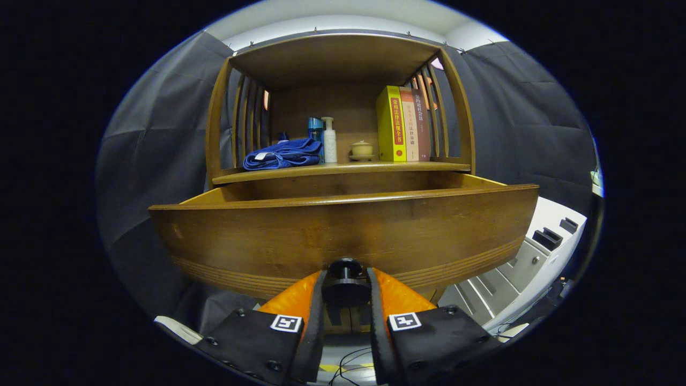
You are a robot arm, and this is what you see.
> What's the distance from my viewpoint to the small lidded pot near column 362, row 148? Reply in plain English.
Relative to the camera, the small lidded pot near column 362, row 148 sits at a depth of 58.0 cm.
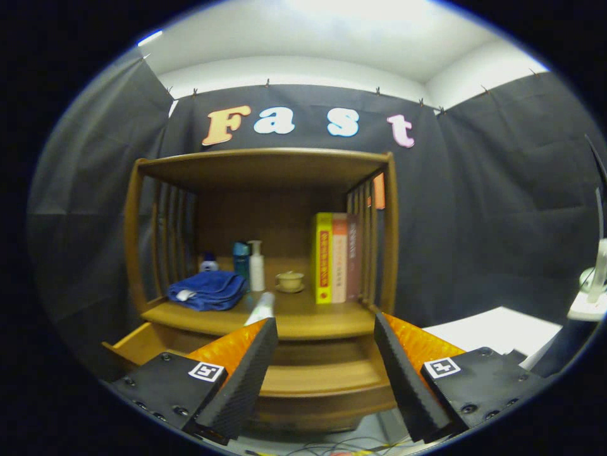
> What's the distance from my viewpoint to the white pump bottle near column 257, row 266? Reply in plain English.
Relative to the camera, the white pump bottle near column 257, row 266 sits at a depth of 65.9 cm.
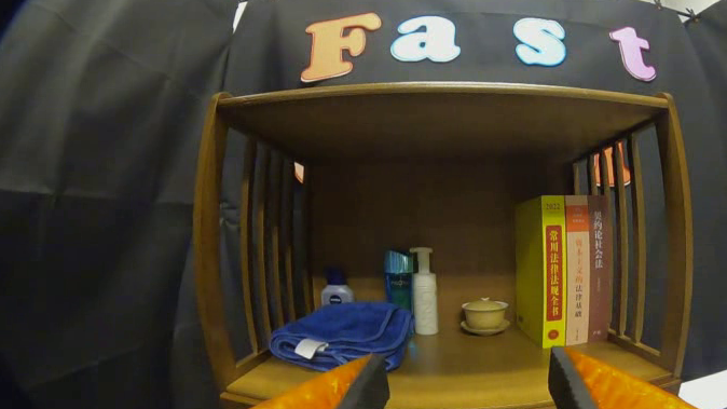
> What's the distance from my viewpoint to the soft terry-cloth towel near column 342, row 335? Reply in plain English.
Relative to the camera, the soft terry-cloth towel near column 342, row 335 sits at a depth of 49.1 cm.
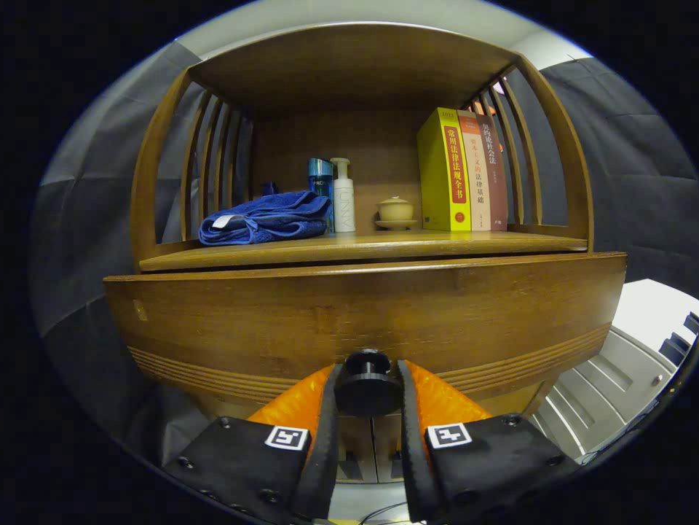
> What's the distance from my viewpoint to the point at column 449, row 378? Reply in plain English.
Relative to the camera, the point at column 449, row 378 sits at a depth of 15.1 cm.
